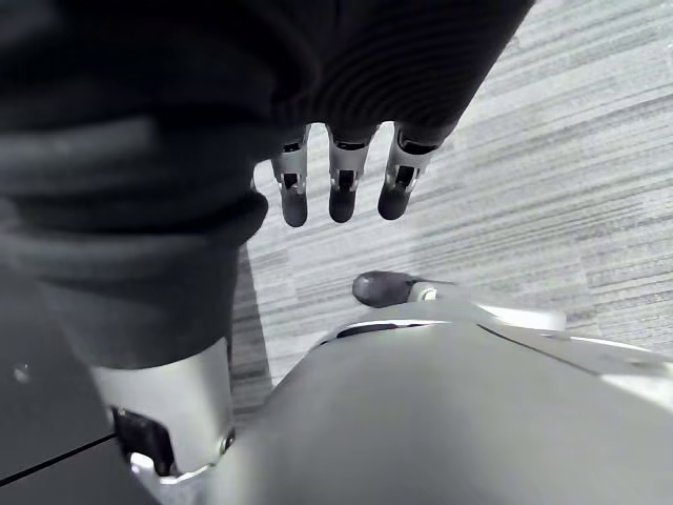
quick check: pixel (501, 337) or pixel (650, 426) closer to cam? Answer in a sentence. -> The closer one is pixel (650, 426).
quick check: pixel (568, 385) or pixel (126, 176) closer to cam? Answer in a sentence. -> The closer one is pixel (126, 176).
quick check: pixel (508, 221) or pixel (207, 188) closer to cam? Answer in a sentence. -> The closer one is pixel (207, 188).
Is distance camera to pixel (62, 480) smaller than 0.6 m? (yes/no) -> Yes
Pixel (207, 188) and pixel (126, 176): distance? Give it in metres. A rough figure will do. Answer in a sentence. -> It's about 0.01 m.
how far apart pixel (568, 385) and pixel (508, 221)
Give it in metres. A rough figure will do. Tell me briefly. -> Somewhere around 0.45 m.
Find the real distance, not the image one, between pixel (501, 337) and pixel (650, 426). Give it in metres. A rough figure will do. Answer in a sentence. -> I'd say 0.06 m.
